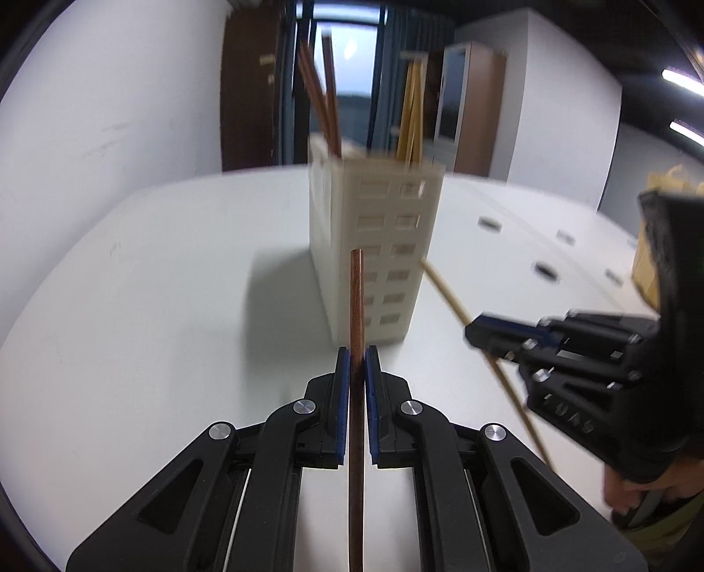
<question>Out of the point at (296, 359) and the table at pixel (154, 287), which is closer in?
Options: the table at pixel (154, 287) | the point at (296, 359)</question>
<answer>the point at (296, 359)</answer>
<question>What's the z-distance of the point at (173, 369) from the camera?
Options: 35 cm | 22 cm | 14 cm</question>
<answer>22 cm</answer>
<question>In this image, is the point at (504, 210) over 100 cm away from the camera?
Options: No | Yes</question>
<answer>No</answer>
